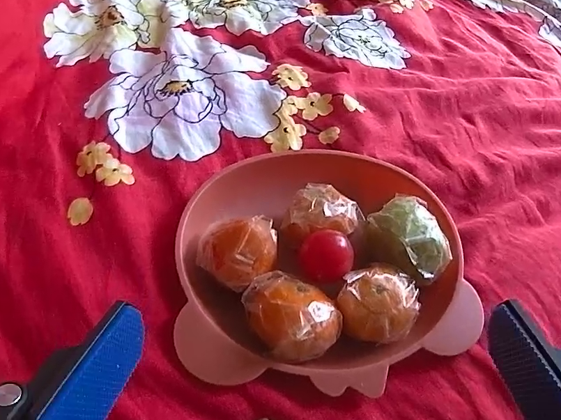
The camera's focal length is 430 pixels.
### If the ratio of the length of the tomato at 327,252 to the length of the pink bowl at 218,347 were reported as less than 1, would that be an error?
No.

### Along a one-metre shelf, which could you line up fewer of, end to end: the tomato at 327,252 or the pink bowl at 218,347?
The pink bowl.

